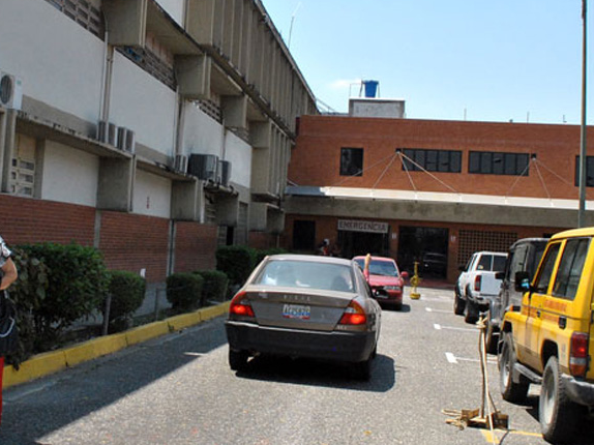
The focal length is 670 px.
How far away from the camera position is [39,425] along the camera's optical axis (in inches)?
221

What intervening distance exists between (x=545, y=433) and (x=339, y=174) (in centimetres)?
3288

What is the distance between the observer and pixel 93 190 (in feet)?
49.2

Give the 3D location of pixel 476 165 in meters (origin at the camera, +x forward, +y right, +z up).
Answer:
(37.97, 10.16, 3.25)

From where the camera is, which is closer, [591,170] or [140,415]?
[140,415]

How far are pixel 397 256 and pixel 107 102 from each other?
25317mm

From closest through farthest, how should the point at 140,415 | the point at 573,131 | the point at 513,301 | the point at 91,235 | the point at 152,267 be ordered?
1. the point at 140,415
2. the point at 513,301
3. the point at 91,235
4. the point at 152,267
5. the point at 573,131

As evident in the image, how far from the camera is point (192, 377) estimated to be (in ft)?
26.2

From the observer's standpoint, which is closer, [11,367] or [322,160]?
[11,367]

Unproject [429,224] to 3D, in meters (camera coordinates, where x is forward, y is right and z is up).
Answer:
(37.38, 7.41, -0.09)

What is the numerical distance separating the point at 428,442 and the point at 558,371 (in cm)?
128

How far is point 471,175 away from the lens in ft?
124

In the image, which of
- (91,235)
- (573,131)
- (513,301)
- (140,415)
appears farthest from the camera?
(573,131)

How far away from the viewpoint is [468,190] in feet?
124

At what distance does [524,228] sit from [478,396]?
99.7 feet

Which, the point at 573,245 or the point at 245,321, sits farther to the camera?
the point at 245,321

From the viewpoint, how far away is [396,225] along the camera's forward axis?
37507mm

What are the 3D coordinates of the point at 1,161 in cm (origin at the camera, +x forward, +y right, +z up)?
(977, -436, 89)

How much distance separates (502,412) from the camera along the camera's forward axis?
744 centimetres

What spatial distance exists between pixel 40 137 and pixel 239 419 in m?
8.44

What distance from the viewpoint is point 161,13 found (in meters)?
16.4

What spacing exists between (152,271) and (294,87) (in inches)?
813

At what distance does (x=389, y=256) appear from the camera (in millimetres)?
37463
